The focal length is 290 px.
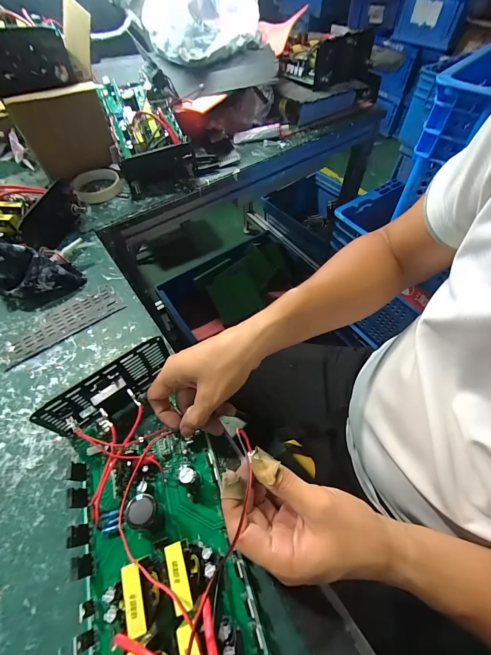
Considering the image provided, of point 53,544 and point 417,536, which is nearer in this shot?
point 417,536

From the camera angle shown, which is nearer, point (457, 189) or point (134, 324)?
point (457, 189)

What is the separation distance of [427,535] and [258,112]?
2.479 feet

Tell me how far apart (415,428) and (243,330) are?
0.218 m

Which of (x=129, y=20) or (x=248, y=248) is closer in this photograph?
(x=129, y=20)

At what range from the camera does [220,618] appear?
223mm

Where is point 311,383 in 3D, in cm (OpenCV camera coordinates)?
(12.1, 10.2, 52.6)

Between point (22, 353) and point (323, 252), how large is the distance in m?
1.080

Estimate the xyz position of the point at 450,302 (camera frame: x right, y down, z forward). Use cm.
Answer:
(18.5, -2.3, 26.1)

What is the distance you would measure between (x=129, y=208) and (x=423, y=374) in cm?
51.5

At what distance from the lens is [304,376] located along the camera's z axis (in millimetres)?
531

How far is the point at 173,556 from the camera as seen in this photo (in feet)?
0.714

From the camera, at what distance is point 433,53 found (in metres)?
1.633

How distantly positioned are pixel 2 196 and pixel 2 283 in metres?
0.170

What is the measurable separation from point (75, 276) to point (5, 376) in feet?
0.507

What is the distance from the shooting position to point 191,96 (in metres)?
0.595

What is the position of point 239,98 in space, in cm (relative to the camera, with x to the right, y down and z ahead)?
(-1.2, -48.5, 61.0)

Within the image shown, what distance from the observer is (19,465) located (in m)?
0.289

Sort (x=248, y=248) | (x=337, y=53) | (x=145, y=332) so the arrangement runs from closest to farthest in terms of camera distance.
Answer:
(x=145, y=332) → (x=337, y=53) → (x=248, y=248)

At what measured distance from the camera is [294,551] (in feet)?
0.670

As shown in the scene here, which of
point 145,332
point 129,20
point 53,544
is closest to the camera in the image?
point 53,544

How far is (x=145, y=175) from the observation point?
52.4 cm

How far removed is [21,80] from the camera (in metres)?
0.446
